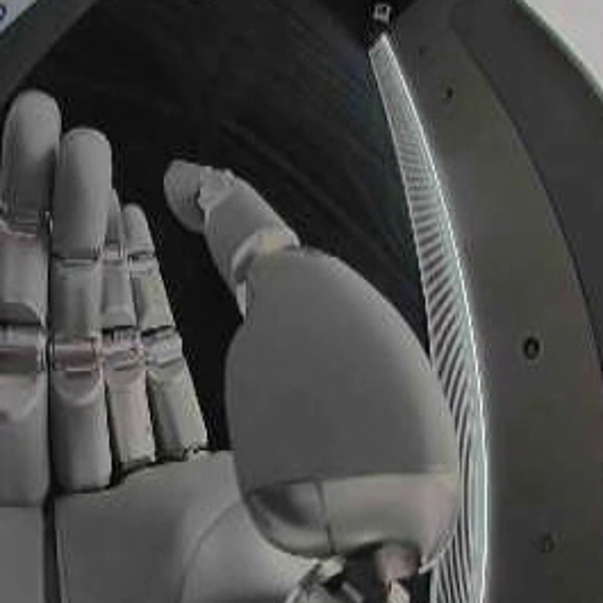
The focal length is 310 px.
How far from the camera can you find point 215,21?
1049 millimetres

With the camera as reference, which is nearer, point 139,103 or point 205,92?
point 139,103

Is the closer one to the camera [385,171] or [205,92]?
[205,92]

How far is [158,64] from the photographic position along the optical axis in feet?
2.552

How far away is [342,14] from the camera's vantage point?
242.6cm

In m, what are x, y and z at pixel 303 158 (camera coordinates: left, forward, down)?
(-0.024, 1.216, -0.466)

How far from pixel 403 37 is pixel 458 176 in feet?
4.372

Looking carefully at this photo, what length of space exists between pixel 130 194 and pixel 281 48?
1.176 metres

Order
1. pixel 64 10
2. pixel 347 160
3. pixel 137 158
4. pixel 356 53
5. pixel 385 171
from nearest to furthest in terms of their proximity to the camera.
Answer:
1. pixel 64 10
2. pixel 137 158
3. pixel 347 160
4. pixel 385 171
5. pixel 356 53

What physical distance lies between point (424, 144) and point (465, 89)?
1.347ft

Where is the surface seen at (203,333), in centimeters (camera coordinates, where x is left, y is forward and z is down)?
(22.9, 69.9, 6.2)

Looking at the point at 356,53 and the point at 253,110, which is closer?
the point at 253,110

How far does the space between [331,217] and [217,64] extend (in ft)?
2.150

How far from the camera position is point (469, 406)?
1350 millimetres

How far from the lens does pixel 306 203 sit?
114.2 centimetres

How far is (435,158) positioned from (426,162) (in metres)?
0.082

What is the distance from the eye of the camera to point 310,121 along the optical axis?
4.437ft

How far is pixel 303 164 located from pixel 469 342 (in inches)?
40.95

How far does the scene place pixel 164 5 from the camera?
863 mm

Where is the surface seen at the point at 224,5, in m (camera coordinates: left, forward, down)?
(0.290, 1.137, -1.109)

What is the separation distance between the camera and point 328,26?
207.1 cm

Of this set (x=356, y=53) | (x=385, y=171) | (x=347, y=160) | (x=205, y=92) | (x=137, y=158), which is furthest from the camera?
(x=356, y=53)

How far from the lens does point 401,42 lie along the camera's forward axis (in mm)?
2297
